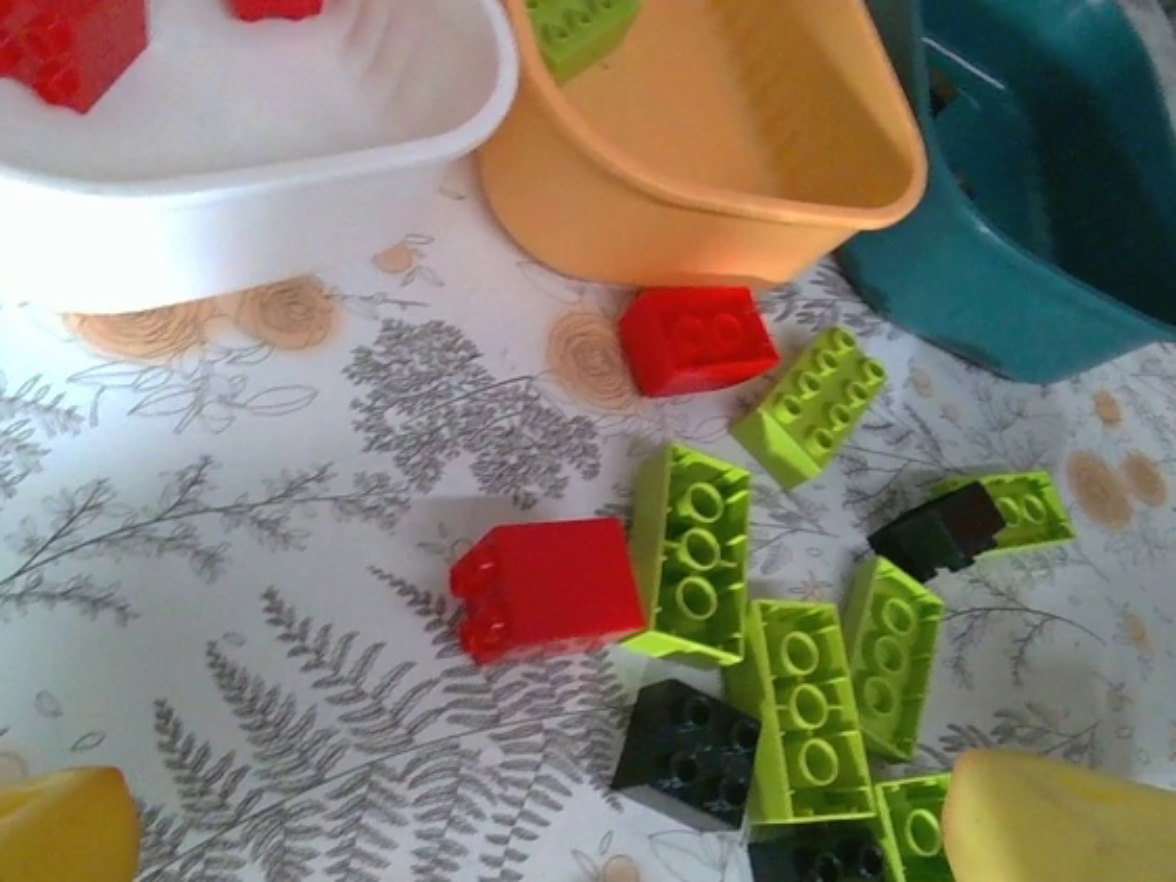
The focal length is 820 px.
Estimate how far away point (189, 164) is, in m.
0.248
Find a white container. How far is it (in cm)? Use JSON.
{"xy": [63, 214], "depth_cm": 16.8}
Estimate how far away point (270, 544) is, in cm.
21.8
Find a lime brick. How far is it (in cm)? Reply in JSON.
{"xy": [796, 429], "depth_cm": 28.5}
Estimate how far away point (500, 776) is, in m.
0.220
